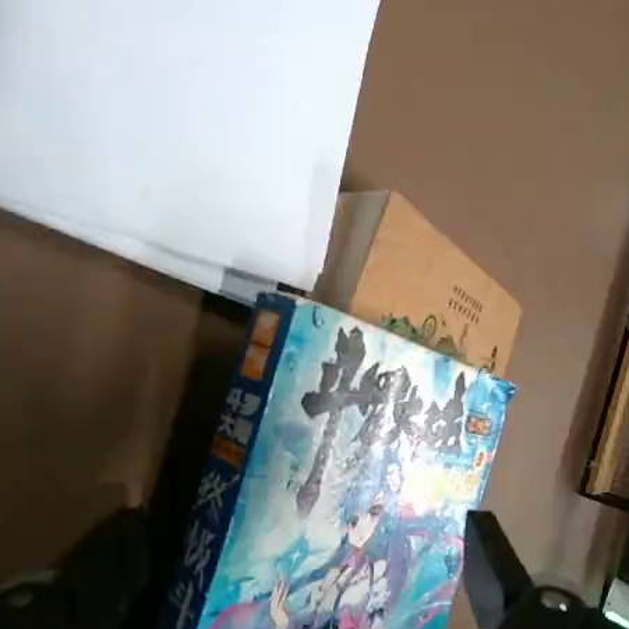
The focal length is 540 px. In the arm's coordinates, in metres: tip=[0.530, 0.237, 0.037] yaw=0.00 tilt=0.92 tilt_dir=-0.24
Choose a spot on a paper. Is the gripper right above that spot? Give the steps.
Paper: pixel (126, 126)
Where the gripper would land: (308, 517)
Offset right in the image: about -0.025 m
Offset up in the image: about 0.106 m
Image right, in the arm's axes = (cos(yaw), sin(yaw)) = (cos(0.00), sin(0.00)) = (1.000, 0.000)
Image up, in the arm's axes = (-sin(yaw), cos(yaw)) = (0.000, 1.000)
Move = offset right * image right + offset up * image up = -0.025 * (1.000, 0.000) + 0.106 * (0.000, 1.000) = (-0.025, 0.106) m
Target = tip + move = (0.530, 0.237) + (-0.025, 0.106) = (0.505, 0.343) m
Length of the move = sqrt((-0.025)^2 + 0.106^2) = 0.109 m
Lined up (within 0.02 m)? 0.109 >= 0.02, so no
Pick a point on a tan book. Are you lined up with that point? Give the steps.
Tan book: pixel (431, 286)
Where the gripper would land: (308, 517)
Offset right in the image: about 0.093 m
Offset up in the image: about 0.050 m
Image right, in the arm's axes = (cos(yaw), sin(yaw)) = (cos(0.00), sin(0.00)) = (1.000, 0.000)
Image up, in the arm's axes = (-sin(yaw), cos(yaw)) = (0.000, 1.000)
Move = offset right * image right + offset up * image up = 0.093 * (1.000, 0.000) + 0.050 * (0.000, 1.000) = (0.093, 0.050) m
Target = tip + move = (0.530, 0.237) + (0.093, 0.050) = (0.623, 0.287) m
Length of the move = sqrt(0.093^2 + 0.050^2) = 0.106 m
Lined up (within 0.02 m)? 0.106 >= 0.02, so no
